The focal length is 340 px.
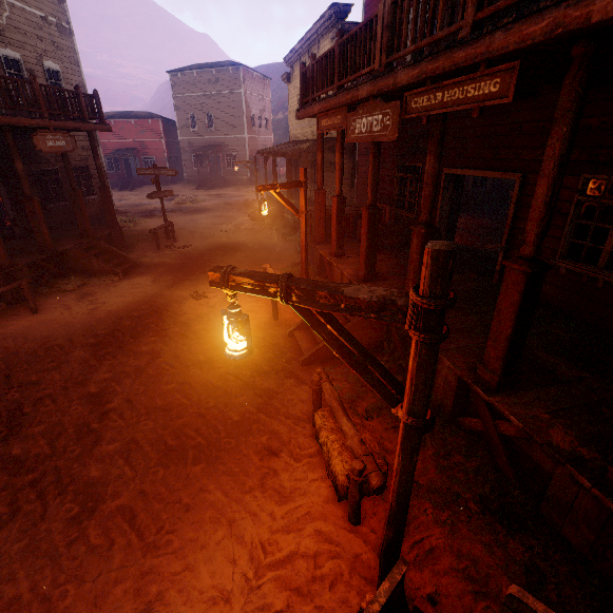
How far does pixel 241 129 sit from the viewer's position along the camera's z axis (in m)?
34.4

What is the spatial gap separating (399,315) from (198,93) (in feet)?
133

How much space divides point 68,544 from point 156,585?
47.0 inches

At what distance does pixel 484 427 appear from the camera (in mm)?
4597

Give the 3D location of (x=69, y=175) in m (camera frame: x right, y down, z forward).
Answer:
(-8.35, -4.61, 11.51)

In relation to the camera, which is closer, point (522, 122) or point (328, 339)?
point (328, 339)

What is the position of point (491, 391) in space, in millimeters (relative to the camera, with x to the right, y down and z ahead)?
(2345, 1083, 4400)

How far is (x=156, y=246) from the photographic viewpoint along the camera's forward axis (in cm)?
1429

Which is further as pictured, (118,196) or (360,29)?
(118,196)

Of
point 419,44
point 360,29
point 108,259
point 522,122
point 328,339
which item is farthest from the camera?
point 108,259

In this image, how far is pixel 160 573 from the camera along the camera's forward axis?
341 cm

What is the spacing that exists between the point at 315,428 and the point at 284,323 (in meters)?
3.81

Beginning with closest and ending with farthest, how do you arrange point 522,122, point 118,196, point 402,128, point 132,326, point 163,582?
point 163,582, point 522,122, point 132,326, point 402,128, point 118,196

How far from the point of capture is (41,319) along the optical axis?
8.52m

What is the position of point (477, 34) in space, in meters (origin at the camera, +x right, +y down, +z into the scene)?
(1.66, -2.65, 3.31)

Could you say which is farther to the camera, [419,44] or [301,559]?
[419,44]

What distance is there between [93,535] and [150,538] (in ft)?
2.15

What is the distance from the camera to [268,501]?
4.10m

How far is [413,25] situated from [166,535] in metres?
7.01

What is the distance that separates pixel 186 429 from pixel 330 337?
12.4 ft

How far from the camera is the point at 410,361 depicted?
2065 millimetres

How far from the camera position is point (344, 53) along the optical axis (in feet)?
21.9

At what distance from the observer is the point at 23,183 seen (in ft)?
32.0
